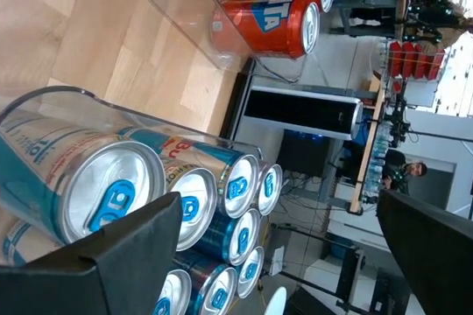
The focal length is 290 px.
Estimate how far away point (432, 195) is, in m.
3.56
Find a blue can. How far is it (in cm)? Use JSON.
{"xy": [227, 243], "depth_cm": 23.4}
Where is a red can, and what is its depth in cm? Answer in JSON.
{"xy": [277, 23], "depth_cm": 30.4}
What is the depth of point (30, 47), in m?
0.20
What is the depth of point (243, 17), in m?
0.32
